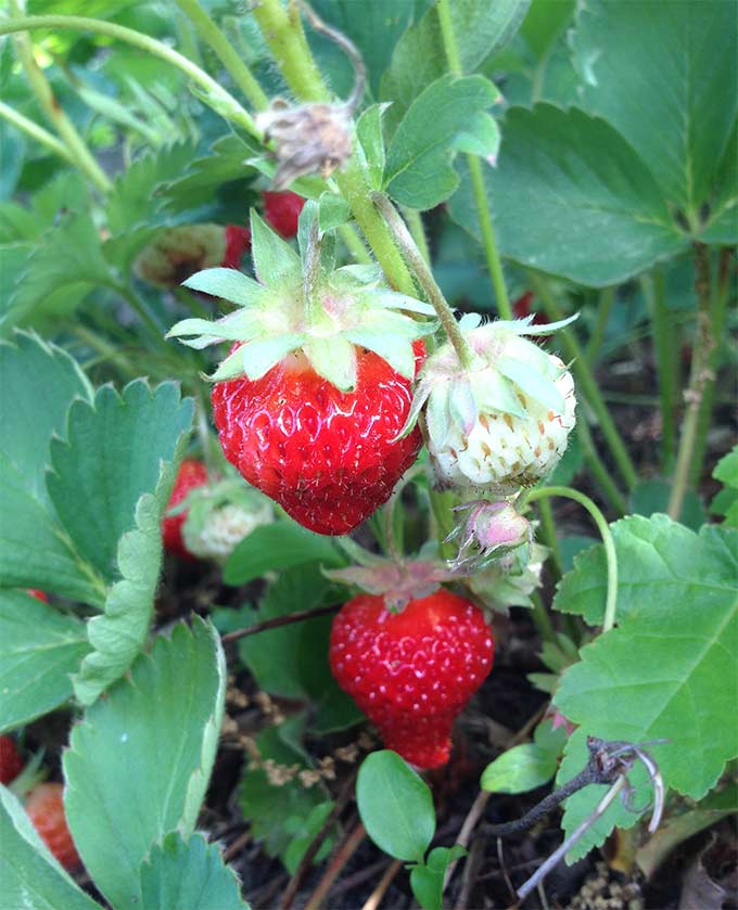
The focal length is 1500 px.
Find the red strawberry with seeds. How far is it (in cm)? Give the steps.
Location: (313, 376)
Endpoints: (254, 214), (348, 529)
Size in pixels = sqrt((348 - 254)^2 + (529 - 214)^2) = 329 px
True size ≈ 4.2 cm
Distance = focal length * true size / size in pixels = 1500 * 4.2 / 329 = 19.1 cm
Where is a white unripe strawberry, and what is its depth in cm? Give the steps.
Location: (495, 409)
Endpoints: (475, 489), (519, 320)
Size in pixels = sqrt((519 - 475)^2 + (489 - 320)^2) = 175 px
True size ≈ 2.2 cm
Distance = focal length * true size / size in pixels = 1500 * 2.2 / 175 = 18.9 cm
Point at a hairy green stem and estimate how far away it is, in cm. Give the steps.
Location: (696, 382)
Endpoints: (676, 518), (709, 250)
Size in pixels = sqrt((709 - 676)^2 + (518 - 250)^2) = 270 px
True size ≈ 4.9 cm
Distance = focal length * true size / size in pixels = 1500 * 4.9 / 270 = 27.2 cm
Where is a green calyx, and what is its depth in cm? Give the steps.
Location: (304, 310)
Endpoints: (185, 284), (436, 325)
Size in pixels = sqrt((436 - 185)^2 + (325 - 284)^2) = 254 px
True size ≈ 3.3 cm
Distance = focal length * true size / size in pixels = 1500 * 3.3 / 254 = 19.5 cm
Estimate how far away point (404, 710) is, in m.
0.230
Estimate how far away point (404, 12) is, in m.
0.268
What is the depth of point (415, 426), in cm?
19.8
